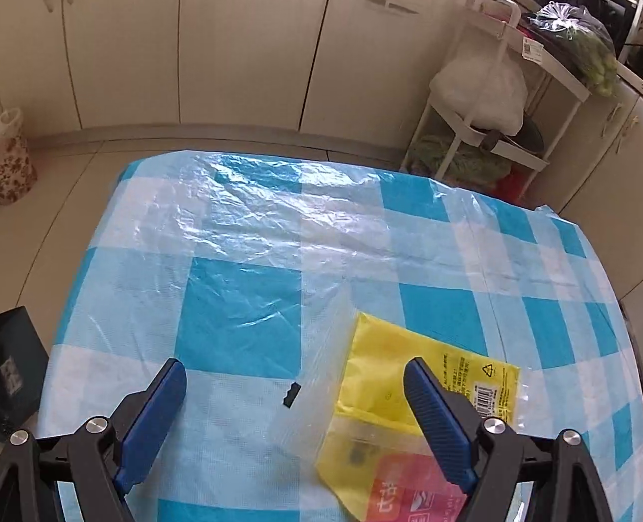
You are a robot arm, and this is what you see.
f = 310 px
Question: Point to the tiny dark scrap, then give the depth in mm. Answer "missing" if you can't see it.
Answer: (x=291, y=396), 113 millimeters

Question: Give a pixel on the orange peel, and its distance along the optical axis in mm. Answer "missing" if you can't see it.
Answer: missing

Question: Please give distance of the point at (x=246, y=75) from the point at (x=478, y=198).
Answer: 721 millimeters.

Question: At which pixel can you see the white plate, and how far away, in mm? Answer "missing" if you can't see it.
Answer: missing

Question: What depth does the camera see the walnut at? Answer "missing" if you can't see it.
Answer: missing

